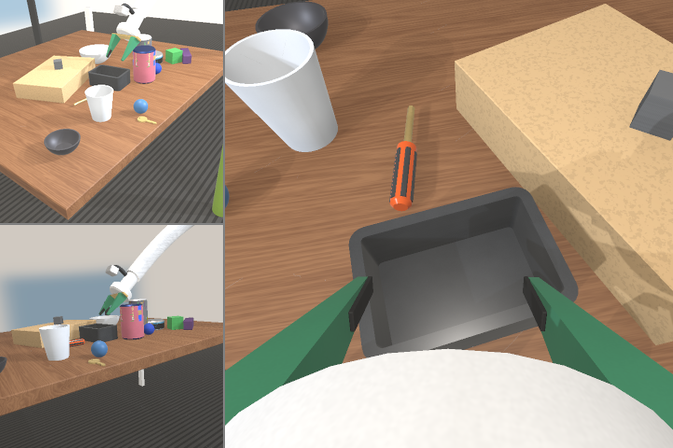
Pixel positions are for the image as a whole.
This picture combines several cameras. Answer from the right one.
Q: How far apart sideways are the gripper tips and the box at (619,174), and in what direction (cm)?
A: right: 11.1 centimetres
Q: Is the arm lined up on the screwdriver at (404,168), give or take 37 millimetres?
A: no
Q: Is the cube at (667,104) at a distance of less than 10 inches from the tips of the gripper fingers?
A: yes
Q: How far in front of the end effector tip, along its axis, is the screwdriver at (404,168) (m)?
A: 0.131 metres
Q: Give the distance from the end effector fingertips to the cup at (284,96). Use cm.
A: 20.0 centimetres
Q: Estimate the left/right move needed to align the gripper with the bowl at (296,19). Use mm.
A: left: 191 millimetres
